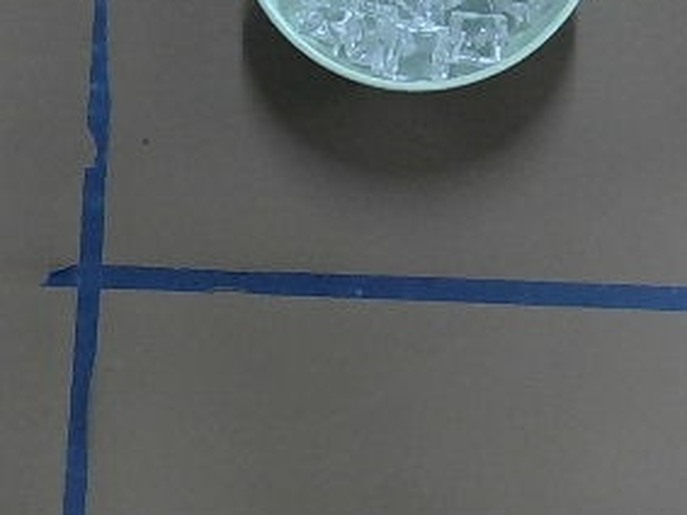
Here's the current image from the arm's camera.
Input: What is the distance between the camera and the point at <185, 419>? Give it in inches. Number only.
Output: 18
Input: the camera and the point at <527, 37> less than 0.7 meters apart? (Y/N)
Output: Y
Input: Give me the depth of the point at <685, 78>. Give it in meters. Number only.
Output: 0.45
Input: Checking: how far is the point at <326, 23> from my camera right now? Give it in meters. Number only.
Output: 0.42
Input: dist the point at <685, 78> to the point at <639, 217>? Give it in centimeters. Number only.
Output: 6
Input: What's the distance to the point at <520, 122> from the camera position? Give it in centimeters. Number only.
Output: 45
